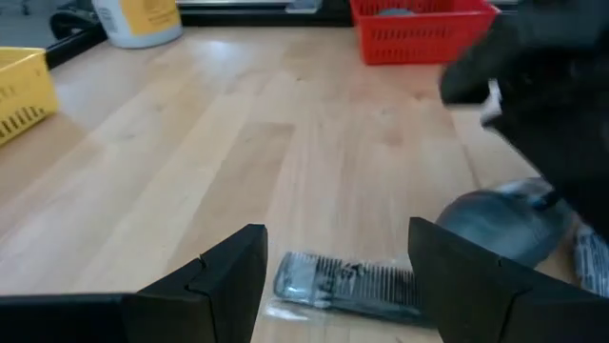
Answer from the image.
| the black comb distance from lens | 6.3 inches |
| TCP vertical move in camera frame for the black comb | Down |
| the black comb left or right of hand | Right |
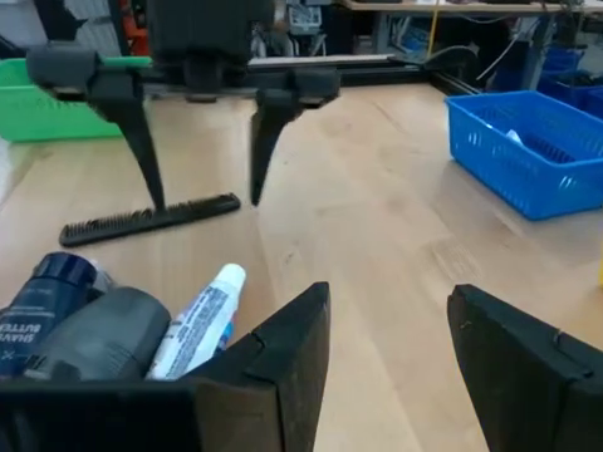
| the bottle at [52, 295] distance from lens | 8.2 inches |
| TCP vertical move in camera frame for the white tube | Down |
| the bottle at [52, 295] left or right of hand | Left |
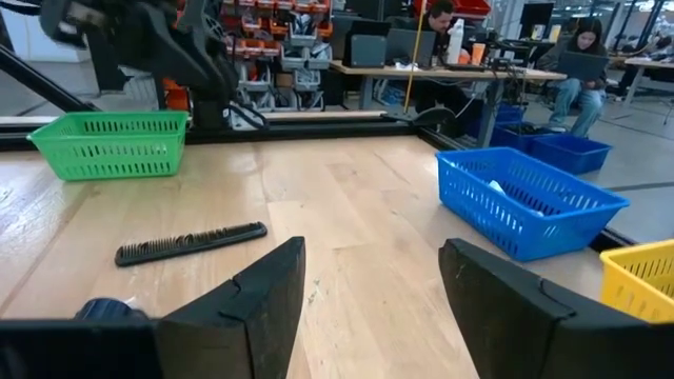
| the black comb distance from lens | 11.6 inches |
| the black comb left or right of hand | Left |
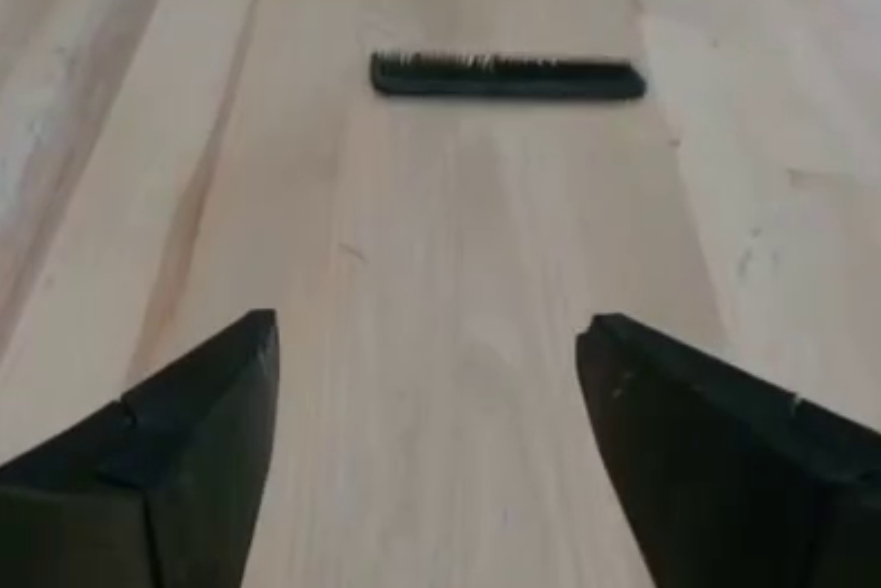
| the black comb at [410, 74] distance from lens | 12.5 inches |
